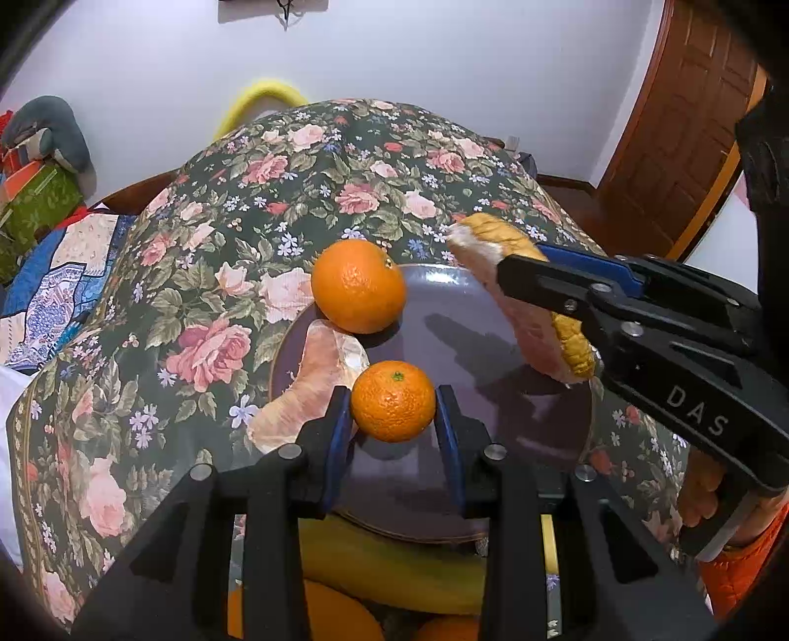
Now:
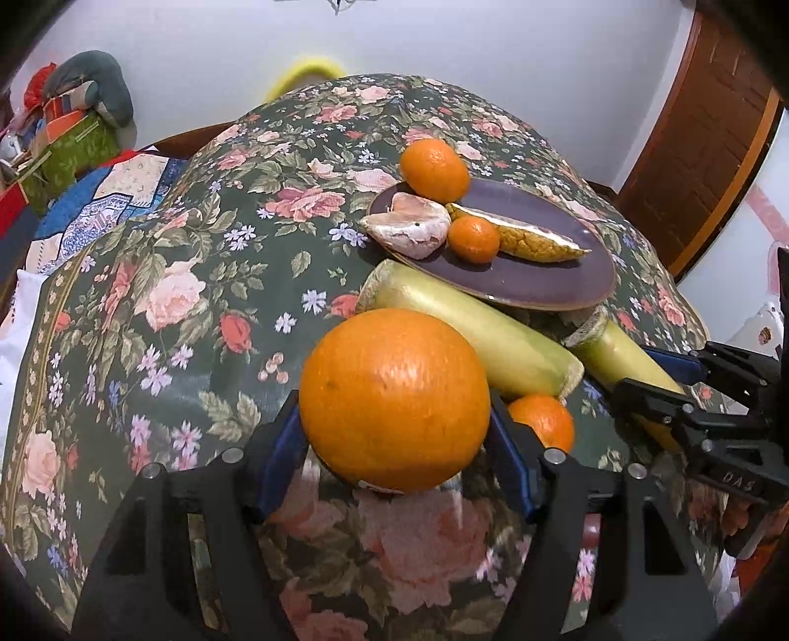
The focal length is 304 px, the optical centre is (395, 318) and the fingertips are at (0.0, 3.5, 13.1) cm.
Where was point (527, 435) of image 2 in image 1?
out of view
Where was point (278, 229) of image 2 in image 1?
[179, 407]
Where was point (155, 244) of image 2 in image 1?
[74, 435]
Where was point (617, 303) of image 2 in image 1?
[593, 444]
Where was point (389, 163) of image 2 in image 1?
[313, 253]
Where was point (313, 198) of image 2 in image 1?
[217, 340]
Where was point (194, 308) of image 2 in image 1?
[124, 522]
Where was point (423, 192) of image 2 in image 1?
[342, 325]
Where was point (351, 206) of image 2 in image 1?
[256, 358]
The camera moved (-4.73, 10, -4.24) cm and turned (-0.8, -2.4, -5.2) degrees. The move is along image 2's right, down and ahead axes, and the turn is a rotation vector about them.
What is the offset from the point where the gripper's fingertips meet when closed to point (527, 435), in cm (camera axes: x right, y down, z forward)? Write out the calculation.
Match in image 1: out of view, so can't triangulate
Depth ≈ 8.2 cm
Right of the camera ≈ 4.1 cm
Down from the camera ≈ 3.6 cm
Offset = (right, down, depth) − fingertips = (4.1, 3.6, 8.2) − (0.0, 3.5, 13.1) = (4.1, 0.1, -4.9) cm
Between the fingers? maybe
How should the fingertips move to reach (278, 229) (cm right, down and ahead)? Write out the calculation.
Match in image 1: (179, 407)
Lens distortion: too large to triangulate
Depth ≈ 19.1 cm
Right of the camera ≈ -8.0 cm
Down from the camera ≈ -6.1 cm
Offset = (right, down, depth) − fingertips = (-8.0, -6.1, 19.1) − (0.0, 3.5, 13.1) = (-8.0, -9.6, 6.0) cm
Between the fingers? no
